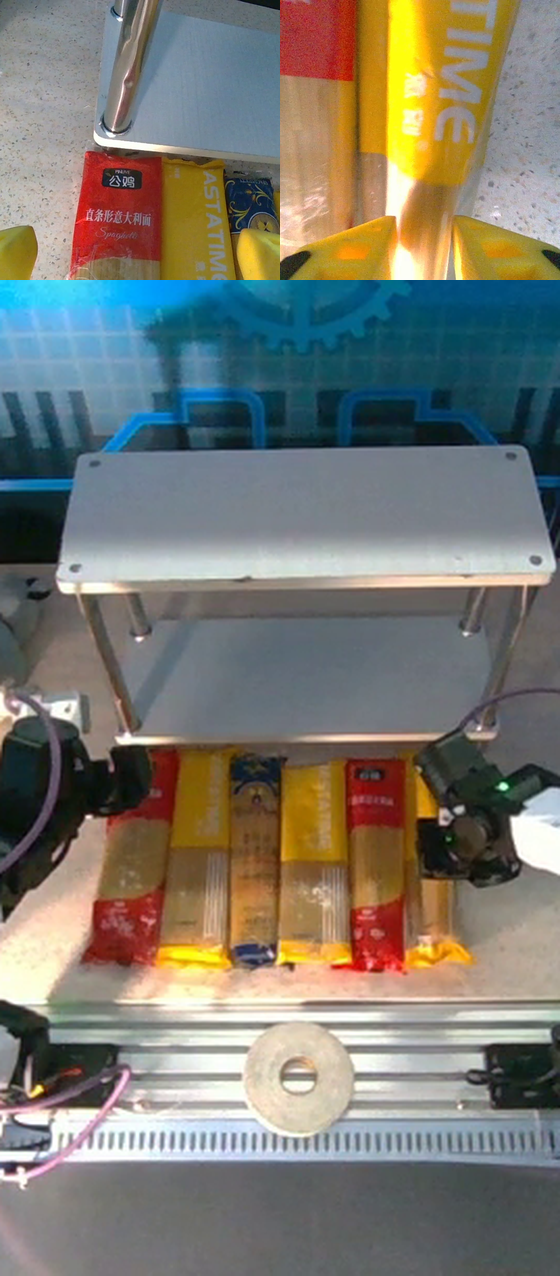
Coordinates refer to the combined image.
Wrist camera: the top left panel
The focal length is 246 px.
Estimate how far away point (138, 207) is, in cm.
23.9
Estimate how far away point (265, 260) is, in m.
0.075
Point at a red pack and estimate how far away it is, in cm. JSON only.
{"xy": [117, 220], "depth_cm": 23.1}
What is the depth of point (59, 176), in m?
0.268
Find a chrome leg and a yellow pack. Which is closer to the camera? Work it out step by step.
Chrome leg: pixel (126, 63), depth ≈ 16.1 cm
Yellow pack: pixel (193, 233), depth ≈ 24.1 cm
Comparison: 16.1 < 24.1
Closer: chrome leg
